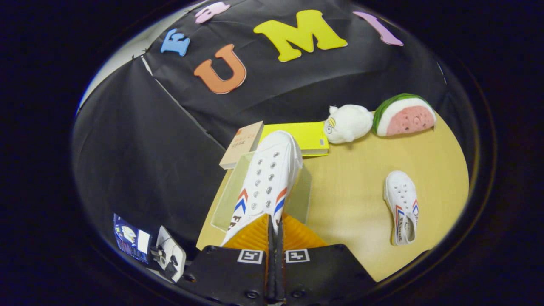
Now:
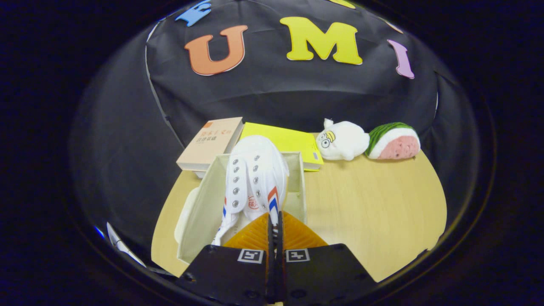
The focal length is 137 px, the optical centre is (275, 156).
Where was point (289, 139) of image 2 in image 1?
[299, 131]
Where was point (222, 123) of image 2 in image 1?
[249, 129]
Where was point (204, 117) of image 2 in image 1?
[237, 126]
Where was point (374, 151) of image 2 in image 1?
[379, 128]
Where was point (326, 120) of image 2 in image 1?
[331, 107]
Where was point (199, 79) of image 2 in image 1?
[220, 97]
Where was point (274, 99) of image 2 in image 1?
[286, 99]
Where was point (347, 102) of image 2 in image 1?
[352, 84]
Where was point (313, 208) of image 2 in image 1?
[318, 187]
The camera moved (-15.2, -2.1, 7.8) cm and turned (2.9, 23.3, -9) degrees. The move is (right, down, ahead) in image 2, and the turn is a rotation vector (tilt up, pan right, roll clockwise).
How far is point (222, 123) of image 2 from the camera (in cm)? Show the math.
Same point in image 1: (249, 129)
Lens distortion: too large to triangulate
Estimated depth: about 49.1 cm
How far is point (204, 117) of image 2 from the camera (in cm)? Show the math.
Same point in image 1: (237, 126)
Lens distortion: too large to triangulate
Estimated depth: about 60.4 cm
